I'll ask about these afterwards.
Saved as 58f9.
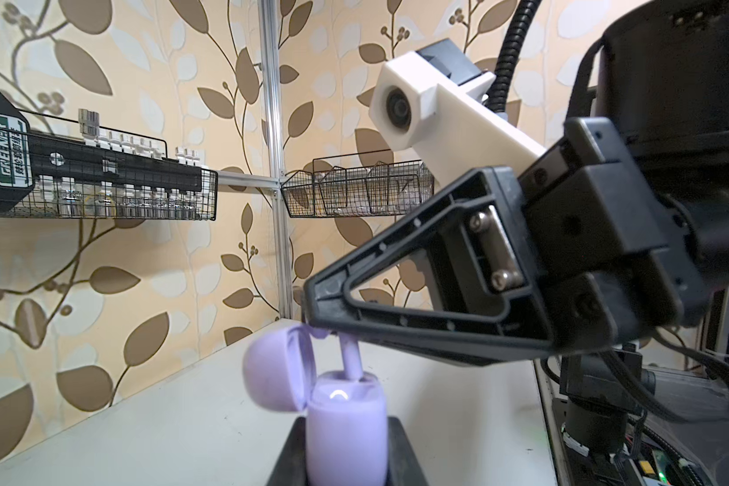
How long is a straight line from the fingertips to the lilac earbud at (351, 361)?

26 millimeters

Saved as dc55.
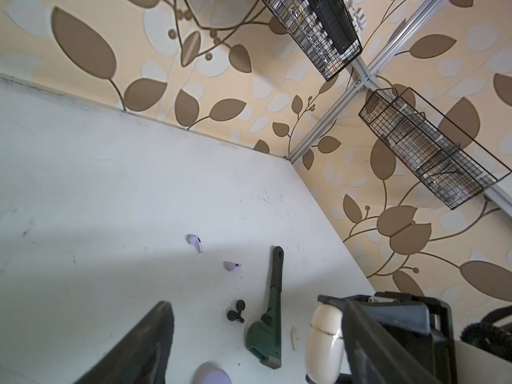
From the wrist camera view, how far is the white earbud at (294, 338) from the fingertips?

357 millimeters

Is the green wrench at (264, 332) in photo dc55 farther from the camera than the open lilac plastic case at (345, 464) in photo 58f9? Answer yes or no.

Yes

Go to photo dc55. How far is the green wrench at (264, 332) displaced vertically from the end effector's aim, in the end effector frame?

Down by 241 millimeters

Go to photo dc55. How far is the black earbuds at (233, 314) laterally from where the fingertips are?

Left by 36 millimeters

